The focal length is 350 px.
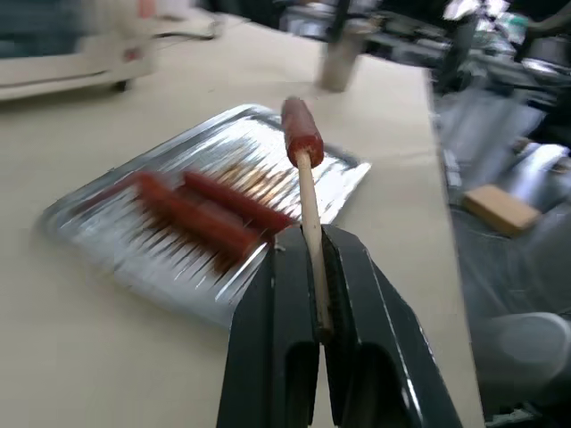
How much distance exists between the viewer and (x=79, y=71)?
0.280 meters

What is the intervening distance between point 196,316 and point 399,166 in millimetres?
255

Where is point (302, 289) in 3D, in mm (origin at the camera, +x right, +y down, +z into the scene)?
(4, 14, 67)

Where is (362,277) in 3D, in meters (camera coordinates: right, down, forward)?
(0.016, 0.012, 0.070)

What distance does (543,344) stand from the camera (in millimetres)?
346

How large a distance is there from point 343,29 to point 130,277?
429 mm

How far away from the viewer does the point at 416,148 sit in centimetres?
39.4

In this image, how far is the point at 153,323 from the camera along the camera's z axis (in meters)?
0.160

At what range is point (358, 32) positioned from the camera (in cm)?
46.2

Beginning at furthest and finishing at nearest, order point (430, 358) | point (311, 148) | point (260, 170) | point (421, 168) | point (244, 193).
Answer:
point (421, 168), point (260, 170), point (244, 193), point (311, 148), point (430, 358)

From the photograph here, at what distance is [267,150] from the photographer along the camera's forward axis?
0.311 metres

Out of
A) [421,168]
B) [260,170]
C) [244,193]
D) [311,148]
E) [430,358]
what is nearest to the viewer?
[430,358]

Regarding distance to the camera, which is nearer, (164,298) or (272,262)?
(272,262)

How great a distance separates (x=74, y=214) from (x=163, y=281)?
0.073 metres

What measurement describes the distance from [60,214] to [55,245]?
0.024 m

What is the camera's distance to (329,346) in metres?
0.070

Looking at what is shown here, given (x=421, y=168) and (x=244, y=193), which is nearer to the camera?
(x=244, y=193)

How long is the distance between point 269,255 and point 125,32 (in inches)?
12.37

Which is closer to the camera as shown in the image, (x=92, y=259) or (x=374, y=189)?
(x=92, y=259)

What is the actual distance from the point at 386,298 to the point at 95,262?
162 millimetres

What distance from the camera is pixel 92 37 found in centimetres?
28.5

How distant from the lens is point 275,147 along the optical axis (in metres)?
0.318

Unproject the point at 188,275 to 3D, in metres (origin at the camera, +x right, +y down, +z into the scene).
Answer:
(-0.049, 0.030, 0.180)
